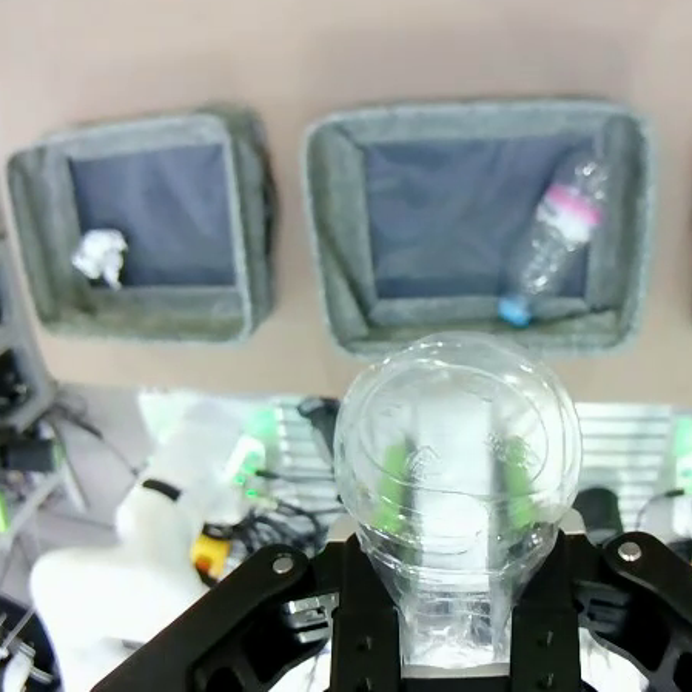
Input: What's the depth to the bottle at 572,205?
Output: Approximately 45.8 cm
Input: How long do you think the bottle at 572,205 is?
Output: Approximately 17.4 cm
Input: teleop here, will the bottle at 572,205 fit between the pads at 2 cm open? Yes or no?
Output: No
